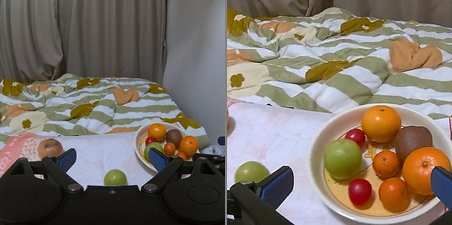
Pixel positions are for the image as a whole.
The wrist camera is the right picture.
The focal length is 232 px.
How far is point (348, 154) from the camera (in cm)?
28.4
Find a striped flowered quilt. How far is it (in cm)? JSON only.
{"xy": [357, 63], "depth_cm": 80.2}
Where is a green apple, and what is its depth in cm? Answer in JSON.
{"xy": [343, 158], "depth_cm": 28.2}
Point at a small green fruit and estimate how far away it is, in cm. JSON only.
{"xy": [251, 172], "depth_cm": 26.9}
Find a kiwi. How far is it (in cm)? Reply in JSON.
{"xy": [413, 139], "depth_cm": 30.2}
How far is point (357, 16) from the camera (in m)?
1.293
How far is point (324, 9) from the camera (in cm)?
132.2
